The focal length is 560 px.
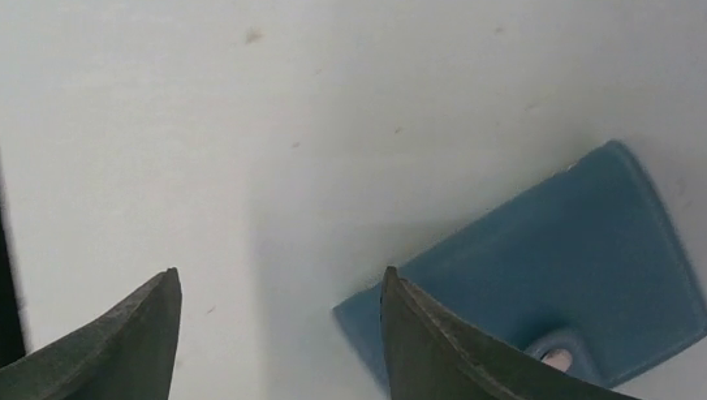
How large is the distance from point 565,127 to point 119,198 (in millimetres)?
148

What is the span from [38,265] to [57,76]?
6.6 centimetres

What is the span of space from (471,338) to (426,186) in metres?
0.10

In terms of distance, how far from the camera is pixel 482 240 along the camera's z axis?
177mm

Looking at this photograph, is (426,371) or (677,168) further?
(677,168)

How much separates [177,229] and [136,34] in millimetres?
65

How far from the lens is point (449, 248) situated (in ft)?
0.59

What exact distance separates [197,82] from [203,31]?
0.051 feet

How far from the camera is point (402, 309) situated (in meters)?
0.12

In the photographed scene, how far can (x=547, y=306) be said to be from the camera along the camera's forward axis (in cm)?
18.2

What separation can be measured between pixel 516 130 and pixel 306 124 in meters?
0.07

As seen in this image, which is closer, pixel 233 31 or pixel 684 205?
pixel 233 31

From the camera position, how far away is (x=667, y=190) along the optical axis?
0.652 feet

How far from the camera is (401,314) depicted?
0.12 meters

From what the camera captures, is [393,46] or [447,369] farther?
[393,46]

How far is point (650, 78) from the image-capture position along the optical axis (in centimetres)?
18.8

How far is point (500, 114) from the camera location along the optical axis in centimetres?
18.7

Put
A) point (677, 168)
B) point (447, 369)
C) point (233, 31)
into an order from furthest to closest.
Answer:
point (677, 168) > point (233, 31) > point (447, 369)

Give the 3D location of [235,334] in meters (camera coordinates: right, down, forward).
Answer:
(-0.043, 0.049, 0.198)

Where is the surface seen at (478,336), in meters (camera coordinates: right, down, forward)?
(0.022, 0.024, 0.101)

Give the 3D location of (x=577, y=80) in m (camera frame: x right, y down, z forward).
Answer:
(0.069, -0.037, 0.186)

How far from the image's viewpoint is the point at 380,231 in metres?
0.19

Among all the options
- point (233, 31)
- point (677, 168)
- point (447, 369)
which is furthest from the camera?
point (677, 168)
